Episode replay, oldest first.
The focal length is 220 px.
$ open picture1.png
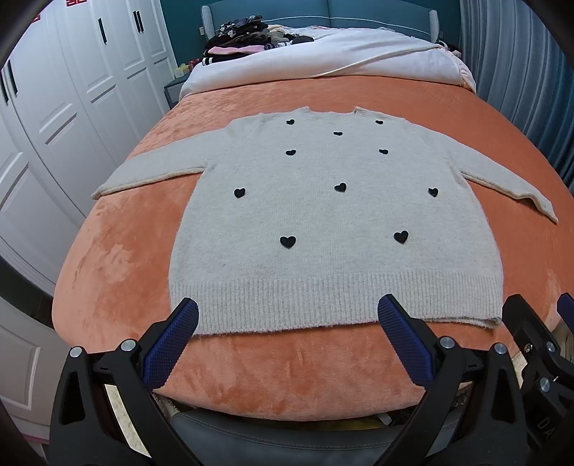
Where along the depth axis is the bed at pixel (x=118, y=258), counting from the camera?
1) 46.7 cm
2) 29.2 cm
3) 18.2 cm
2) 29.2 cm

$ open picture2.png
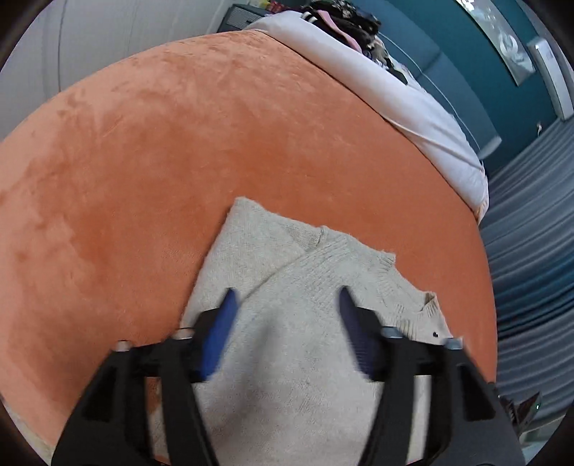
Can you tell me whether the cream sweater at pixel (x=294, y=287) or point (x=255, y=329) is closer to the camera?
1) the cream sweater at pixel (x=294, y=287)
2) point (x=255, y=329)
2) point (x=255, y=329)

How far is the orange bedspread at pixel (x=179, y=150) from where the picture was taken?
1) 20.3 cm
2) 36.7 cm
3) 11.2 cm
1) 20.3 cm

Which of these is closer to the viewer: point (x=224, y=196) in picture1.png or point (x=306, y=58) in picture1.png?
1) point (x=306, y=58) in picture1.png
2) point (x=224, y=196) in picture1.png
2) point (x=224, y=196) in picture1.png

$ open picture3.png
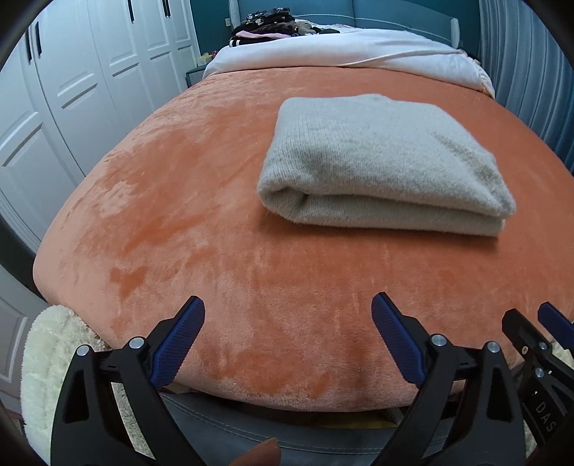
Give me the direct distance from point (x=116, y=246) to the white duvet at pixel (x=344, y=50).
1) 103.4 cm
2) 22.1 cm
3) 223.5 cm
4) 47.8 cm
1) 103.4 cm

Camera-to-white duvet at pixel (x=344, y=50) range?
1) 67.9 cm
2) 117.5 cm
1) 67.9 cm

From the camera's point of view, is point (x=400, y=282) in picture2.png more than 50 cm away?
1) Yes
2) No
2) No

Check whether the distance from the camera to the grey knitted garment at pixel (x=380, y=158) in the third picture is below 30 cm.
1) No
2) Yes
2) Yes

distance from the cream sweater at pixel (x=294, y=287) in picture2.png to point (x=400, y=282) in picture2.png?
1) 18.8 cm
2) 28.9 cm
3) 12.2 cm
1) 18.8 cm

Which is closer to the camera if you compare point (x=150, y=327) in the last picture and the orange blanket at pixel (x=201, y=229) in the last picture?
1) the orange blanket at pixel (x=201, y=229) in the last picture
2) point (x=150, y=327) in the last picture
2) point (x=150, y=327) in the last picture

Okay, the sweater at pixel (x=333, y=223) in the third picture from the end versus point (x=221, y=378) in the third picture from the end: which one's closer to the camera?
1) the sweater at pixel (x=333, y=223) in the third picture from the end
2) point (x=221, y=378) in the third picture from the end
2) point (x=221, y=378) in the third picture from the end

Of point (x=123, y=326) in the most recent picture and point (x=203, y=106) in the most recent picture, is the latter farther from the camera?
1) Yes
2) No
1) Yes

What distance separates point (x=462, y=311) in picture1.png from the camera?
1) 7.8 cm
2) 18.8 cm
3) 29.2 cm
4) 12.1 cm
2) 18.8 cm

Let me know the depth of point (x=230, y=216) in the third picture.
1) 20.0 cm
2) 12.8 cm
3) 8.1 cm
1) 20.0 cm

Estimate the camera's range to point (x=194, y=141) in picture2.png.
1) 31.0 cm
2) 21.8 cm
2) 21.8 cm

